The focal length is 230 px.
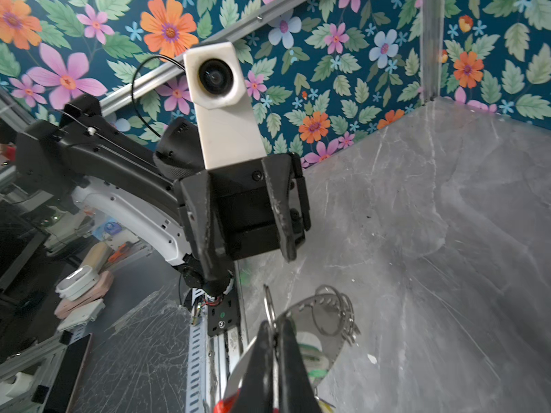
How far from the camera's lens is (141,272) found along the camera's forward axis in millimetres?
698

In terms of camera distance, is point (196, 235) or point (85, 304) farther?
point (85, 304)

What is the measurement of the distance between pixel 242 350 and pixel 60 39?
2.309 feet

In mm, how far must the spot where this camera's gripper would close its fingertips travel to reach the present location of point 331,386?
331

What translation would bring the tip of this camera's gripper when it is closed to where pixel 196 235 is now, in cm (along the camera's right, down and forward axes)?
(-4.6, -3.1, 4.4)

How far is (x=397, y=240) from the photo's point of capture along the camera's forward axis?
17.74 inches

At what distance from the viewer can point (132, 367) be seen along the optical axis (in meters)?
0.499

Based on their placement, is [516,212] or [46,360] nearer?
[516,212]

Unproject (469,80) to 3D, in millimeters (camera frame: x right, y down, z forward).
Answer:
(516, -317, 608)

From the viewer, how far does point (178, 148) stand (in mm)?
238

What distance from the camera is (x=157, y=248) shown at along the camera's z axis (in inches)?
16.12

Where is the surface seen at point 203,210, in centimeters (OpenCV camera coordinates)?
(-4.3, 0.2, 14.2)

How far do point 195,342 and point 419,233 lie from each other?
48.4 centimetres

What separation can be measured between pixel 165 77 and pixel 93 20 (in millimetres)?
162

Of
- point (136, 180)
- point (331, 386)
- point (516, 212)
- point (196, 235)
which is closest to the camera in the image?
point (196, 235)

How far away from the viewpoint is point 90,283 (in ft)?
2.229

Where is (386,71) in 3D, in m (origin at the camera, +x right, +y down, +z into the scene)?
(0.335, -0.381, 0.688)

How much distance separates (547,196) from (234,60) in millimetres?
556

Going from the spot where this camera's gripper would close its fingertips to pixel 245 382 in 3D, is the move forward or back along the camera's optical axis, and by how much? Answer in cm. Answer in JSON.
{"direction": "back", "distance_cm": 3.1}

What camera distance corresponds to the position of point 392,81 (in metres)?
0.708

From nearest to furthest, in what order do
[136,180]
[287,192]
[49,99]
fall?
[287,192], [136,180], [49,99]

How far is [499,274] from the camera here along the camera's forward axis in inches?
13.84

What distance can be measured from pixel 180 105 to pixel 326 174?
436 mm

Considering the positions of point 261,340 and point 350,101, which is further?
point 350,101

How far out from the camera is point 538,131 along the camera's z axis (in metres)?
0.485

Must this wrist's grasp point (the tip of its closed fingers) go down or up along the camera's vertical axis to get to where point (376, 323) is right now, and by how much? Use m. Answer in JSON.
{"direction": "down", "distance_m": 0.127}

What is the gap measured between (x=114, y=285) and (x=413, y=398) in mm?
777
